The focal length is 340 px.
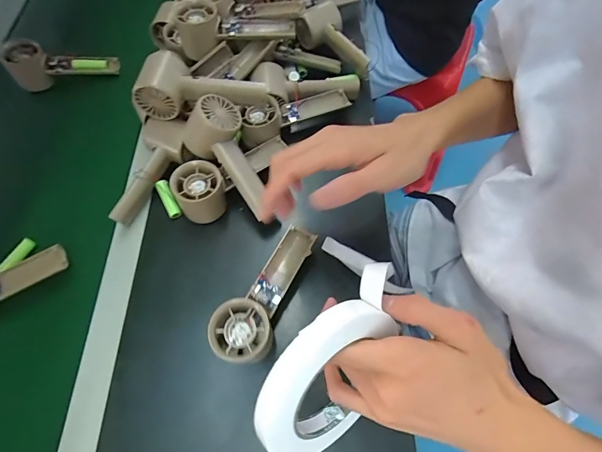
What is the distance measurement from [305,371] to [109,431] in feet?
0.845

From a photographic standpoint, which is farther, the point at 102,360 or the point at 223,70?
the point at 223,70

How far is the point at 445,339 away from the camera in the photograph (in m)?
0.227

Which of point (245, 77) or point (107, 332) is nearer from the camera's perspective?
point (107, 332)

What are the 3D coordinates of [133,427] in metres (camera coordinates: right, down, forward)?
(-0.168, 0.201, 0.344)

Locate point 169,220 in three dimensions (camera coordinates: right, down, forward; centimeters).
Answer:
(-16.7, -0.7, 43.9)

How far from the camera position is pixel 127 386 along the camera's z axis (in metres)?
0.361

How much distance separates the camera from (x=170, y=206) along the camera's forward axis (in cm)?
42.8

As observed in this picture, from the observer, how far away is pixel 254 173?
16.50 inches

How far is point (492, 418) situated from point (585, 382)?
14.1 cm

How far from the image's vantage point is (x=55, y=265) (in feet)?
1.293

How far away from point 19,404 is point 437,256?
557mm

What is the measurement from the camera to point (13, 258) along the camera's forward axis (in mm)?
421

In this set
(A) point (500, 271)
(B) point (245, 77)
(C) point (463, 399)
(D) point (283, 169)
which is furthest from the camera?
(B) point (245, 77)

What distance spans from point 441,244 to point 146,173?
0.417 meters

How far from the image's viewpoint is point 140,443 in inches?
13.33

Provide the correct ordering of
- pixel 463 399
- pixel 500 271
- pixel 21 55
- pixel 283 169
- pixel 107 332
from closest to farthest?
pixel 463 399 < pixel 283 169 < pixel 500 271 < pixel 107 332 < pixel 21 55

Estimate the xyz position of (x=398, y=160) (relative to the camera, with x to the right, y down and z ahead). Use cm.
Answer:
(7.9, -5.3, 27.9)

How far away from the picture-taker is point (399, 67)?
83.4cm

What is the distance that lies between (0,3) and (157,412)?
1138mm

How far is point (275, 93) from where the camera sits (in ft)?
1.563

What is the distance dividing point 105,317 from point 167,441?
0.147 metres
